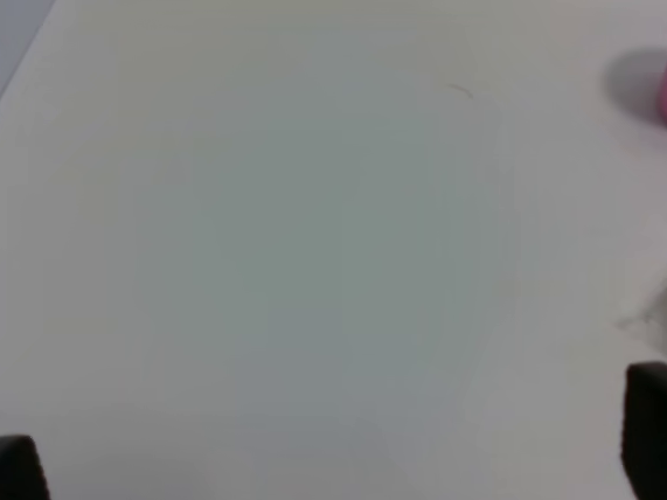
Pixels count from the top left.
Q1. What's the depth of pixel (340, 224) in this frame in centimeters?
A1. 48.3

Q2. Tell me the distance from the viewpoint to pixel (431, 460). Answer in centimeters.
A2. 37.9

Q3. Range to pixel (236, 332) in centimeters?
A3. 43.5

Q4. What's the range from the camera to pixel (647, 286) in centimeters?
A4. 43.9

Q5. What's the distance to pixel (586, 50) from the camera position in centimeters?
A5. 58.4

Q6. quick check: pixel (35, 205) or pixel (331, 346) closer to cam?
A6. pixel (331, 346)

